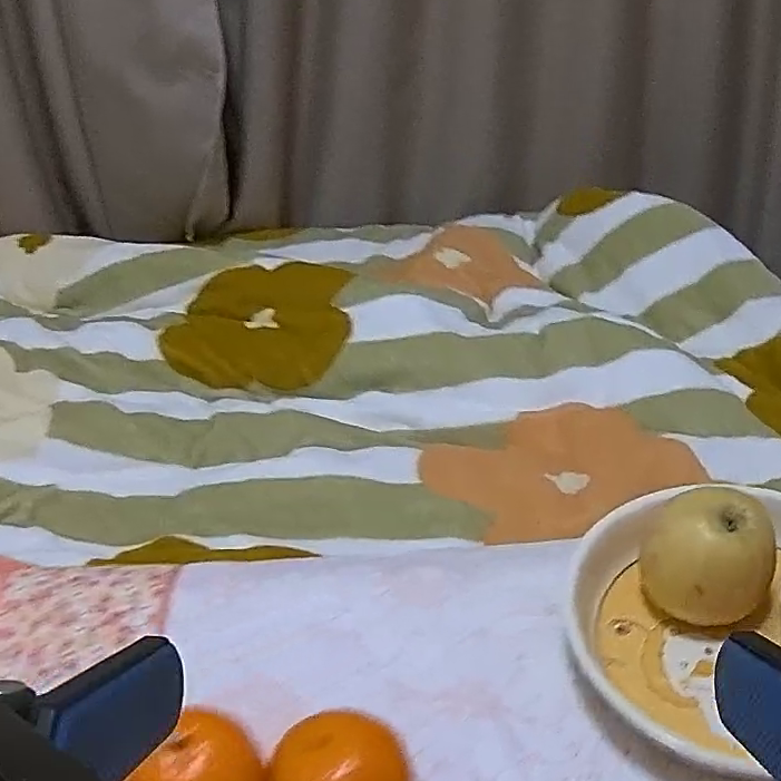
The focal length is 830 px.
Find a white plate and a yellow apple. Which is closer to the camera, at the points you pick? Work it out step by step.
White plate: at (606, 553), depth ≈ 44.0 cm
Yellow apple: at (712, 543), depth ≈ 39.2 cm
Depths: 39.2 < 44.0
Closer: yellow apple
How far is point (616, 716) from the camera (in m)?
0.379
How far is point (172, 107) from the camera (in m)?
1.124
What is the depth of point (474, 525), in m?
0.766
